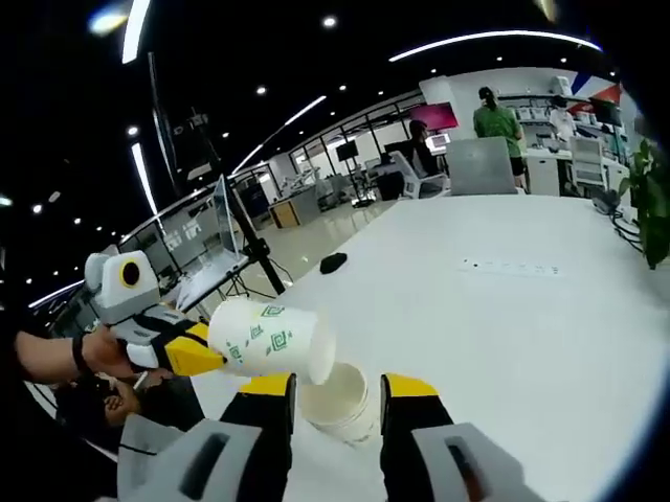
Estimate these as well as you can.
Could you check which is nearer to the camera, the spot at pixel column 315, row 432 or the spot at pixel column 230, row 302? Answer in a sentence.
Looking at the spot at pixel column 315, row 432 and the spot at pixel column 230, row 302, what sits nearer the lens is the spot at pixel column 230, row 302.

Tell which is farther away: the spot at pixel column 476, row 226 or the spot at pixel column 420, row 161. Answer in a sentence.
Comparing the spot at pixel column 420, row 161 and the spot at pixel column 476, row 226, the more distant object is the spot at pixel column 420, row 161.

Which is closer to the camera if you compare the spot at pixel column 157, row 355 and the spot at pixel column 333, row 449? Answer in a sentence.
Between the spot at pixel column 157, row 355 and the spot at pixel column 333, row 449, the one closer to the camera is the spot at pixel column 157, row 355.

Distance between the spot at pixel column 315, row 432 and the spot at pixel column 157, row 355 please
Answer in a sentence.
The straight-line distance between the spot at pixel column 315, row 432 and the spot at pixel column 157, row 355 is 23.3 centimetres.

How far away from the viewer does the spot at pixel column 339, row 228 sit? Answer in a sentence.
Seen from the camera, the spot at pixel column 339, row 228 lies at a depth of 361.1 centimetres.

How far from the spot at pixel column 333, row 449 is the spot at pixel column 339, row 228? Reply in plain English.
Straight-line distance, the spot at pixel column 339, row 228 to the spot at pixel column 333, row 449: 350.8 centimetres.

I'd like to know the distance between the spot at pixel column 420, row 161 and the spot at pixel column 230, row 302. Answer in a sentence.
The Euclidean distance from the spot at pixel column 420, row 161 to the spot at pixel column 230, row 302 measures 218.9 centimetres.

